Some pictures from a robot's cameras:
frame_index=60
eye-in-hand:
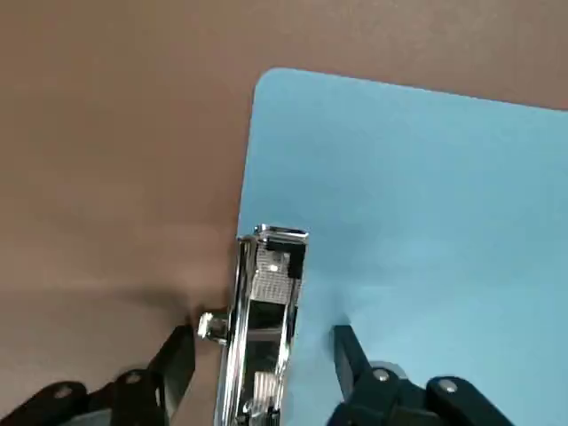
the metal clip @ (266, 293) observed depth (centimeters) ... 13.8
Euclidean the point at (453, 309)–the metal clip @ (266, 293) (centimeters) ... 8.3
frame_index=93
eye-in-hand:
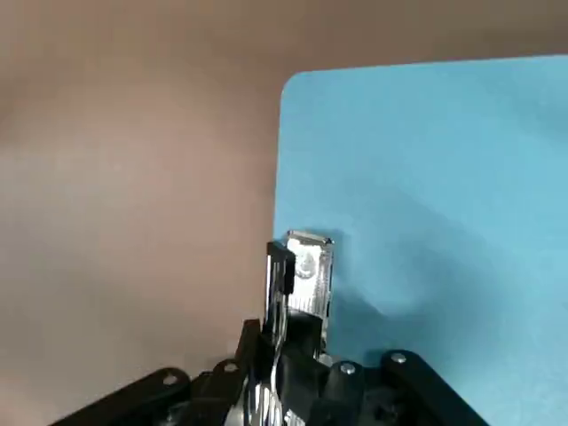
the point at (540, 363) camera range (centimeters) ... 13.5
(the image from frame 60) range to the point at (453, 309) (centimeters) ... 15.0
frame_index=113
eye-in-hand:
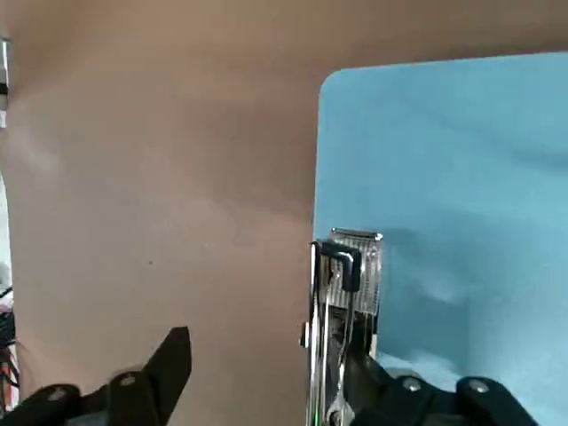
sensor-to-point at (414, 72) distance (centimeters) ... 13.9
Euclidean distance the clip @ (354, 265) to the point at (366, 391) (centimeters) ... 5.0
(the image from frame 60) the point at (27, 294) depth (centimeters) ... 14.6
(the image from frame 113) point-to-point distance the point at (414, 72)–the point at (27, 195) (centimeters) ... 37.2
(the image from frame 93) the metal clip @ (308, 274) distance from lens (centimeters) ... 14.7
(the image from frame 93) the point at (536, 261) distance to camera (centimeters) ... 13.5
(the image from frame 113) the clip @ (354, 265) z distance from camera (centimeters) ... 13.5
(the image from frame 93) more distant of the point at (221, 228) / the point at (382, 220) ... point at (221, 228)
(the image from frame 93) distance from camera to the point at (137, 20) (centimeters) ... 22.0
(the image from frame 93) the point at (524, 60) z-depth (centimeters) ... 13.1
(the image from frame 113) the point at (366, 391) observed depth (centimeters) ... 9.5
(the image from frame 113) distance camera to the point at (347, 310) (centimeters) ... 13.9
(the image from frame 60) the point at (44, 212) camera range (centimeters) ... 14.0
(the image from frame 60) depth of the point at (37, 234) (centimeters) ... 14.1
